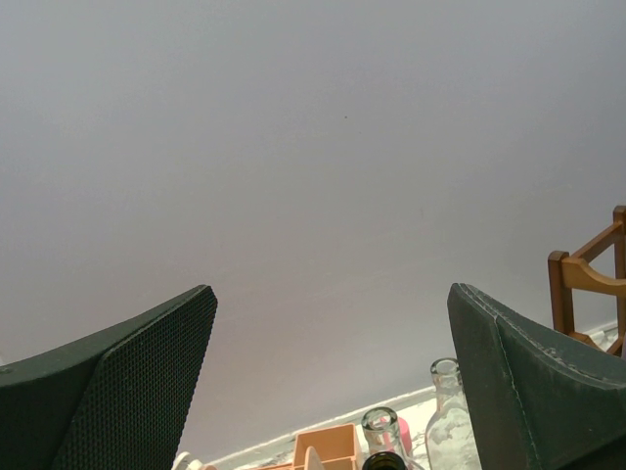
The picture puts the spot at (283, 332) at a depth of sixty-nine centimetres.
Going straight from the spot at (490, 133) to the spot at (245, 67) covers thirty-nine centimetres.
In the depth comparison of the spot at (67, 332) and the spot at (20, 69), the closer one is the spot at (20, 69).
Measured from the camera, the spot at (432, 33) is sixty-one centimetres away.
Between the spot at (245, 67) and the spot at (221, 350), the lens is nearest to the spot at (245, 67).
The spot at (490, 133) sits sixty-six centimetres from the camera.
